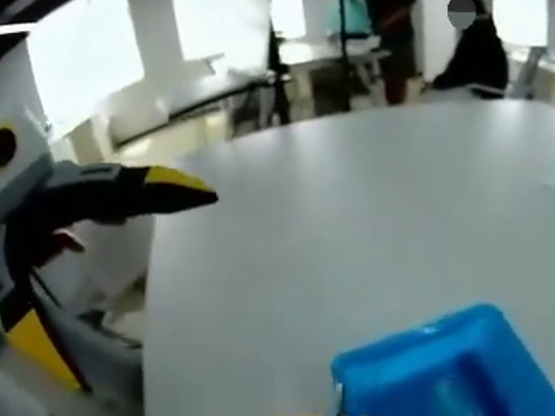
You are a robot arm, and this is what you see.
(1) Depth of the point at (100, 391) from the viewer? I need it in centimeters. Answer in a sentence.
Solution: The depth of the point at (100, 391) is 21.6 centimeters.
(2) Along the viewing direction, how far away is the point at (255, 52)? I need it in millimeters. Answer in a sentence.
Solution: From where the picture was taken, the point at (255, 52) is about 741 millimeters away.
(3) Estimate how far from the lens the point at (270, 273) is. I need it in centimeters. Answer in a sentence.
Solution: The point at (270, 273) sits 32.5 centimeters from the camera.
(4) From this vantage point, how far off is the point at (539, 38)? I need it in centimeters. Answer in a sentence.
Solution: The z-distance from the camera to the point at (539, 38) is 306.5 centimeters.
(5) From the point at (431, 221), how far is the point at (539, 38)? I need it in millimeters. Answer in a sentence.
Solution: A straight line from the point at (431, 221) to the point at (539, 38) would be 5305 millimeters long.
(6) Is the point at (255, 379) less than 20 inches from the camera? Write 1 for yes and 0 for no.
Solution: 1
